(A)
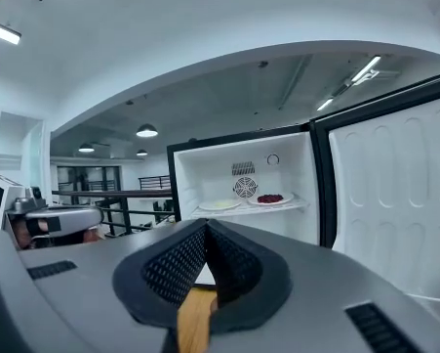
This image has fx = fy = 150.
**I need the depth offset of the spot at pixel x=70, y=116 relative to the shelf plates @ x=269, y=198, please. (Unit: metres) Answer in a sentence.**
The distance from the camera to the spot at pixel x=70, y=116 minus the distance to the shelf plates @ x=269, y=198 comes out to 1.16 m.

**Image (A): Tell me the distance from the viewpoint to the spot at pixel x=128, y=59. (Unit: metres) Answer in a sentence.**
The spot at pixel x=128, y=59 is at a depth of 1.28 m.

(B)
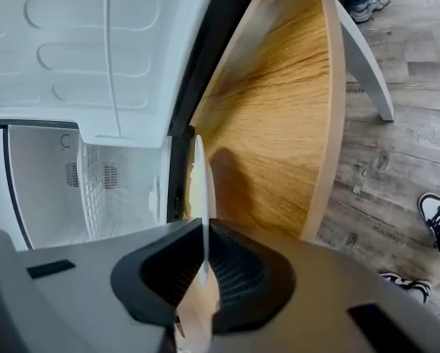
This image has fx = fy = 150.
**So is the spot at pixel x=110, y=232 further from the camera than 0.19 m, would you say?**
Yes.

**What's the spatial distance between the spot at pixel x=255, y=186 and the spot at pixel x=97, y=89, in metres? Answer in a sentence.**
A straight line from the spot at pixel x=255, y=186 to the spot at pixel x=97, y=89 would be 0.24 m long.

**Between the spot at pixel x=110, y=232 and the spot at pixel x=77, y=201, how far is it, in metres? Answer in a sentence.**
A string stretched from the spot at pixel x=77, y=201 to the spot at pixel x=110, y=232 would measure 0.18 m.

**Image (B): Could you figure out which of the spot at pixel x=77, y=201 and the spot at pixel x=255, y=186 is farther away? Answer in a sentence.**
For the spot at pixel x=77, y=201 versus the spot at pixel x=255, y=186, the deeper object is the spot at pixel x=77, y=201.

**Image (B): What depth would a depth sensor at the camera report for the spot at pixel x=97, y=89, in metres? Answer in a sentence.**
The camera is separated from the spot at pixel x=97, y=89 by 0.14 m.

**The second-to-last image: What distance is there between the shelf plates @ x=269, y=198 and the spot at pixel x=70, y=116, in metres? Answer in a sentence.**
The direct distance between the shelf plates @ x=269, y=198 and the spot at pixel x=70, y=116 works out to 3.08 m.

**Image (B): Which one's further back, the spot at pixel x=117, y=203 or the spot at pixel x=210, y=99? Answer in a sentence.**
Between the spot at pixel x=117, y=203 and the spot at pixel x=210, y=99, the object deeper in the scene is the spot at pixel x=117, y=203.

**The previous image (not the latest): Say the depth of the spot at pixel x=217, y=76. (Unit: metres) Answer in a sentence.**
The depth of the spot at pixel x=217, y=76 is 2.60 m.

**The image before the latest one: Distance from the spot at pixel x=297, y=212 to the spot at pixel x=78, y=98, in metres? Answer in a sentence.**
The distance of the spot at pixel x=78, y=98 from the spot at pixel x=297, y=212 is about 3.06 m.

